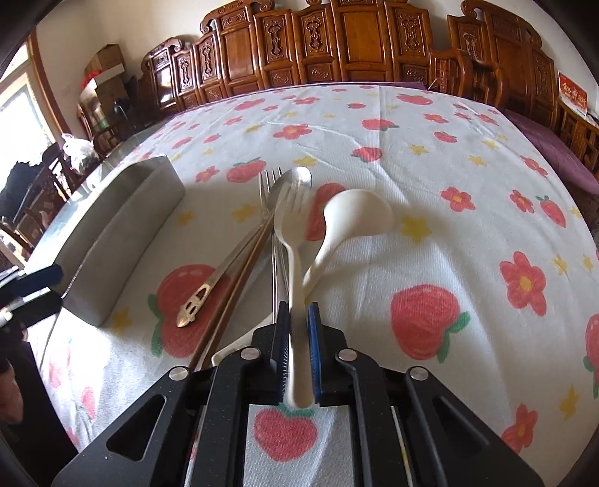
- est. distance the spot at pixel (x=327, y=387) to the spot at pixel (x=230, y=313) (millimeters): 97
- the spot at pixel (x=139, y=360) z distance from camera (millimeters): 133
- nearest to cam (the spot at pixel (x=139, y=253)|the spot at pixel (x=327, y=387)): spot at pixel (x=327, y=387)
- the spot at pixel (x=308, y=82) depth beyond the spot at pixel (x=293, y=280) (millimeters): 839
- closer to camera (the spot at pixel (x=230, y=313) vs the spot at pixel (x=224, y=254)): spot at pixel (x=230, y=313)
